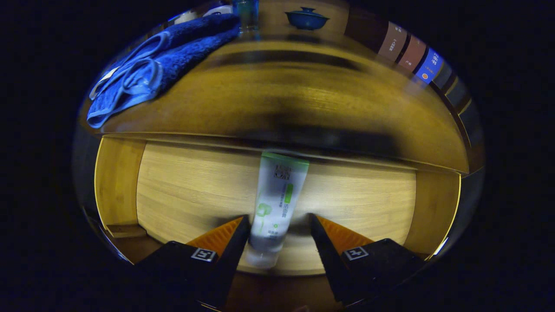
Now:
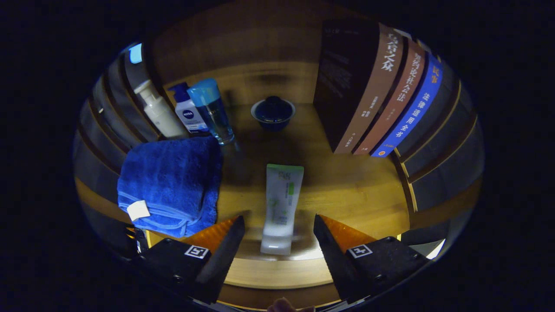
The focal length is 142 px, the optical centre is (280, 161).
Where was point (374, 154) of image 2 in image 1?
[418, 74]
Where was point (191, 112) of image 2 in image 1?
out of view
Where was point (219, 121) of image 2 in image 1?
[249, 8]
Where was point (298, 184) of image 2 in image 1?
moved
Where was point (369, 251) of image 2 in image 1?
on the gripper
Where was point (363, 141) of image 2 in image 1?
[405, 50]
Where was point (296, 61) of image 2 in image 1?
out of view
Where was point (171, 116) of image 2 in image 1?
out of view
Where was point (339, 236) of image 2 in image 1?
on the gripper
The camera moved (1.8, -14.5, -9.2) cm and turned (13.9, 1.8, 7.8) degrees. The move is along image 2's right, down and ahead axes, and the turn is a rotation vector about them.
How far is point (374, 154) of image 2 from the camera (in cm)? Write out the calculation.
In image 1: (418, 74)
Lens distortion: too large to triangulate
Depth by eye ≈ 22.1 cm
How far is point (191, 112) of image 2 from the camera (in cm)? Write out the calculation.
In image 1: out of view, so can't triangulate
Depth by eye ≈ 19.8 cm
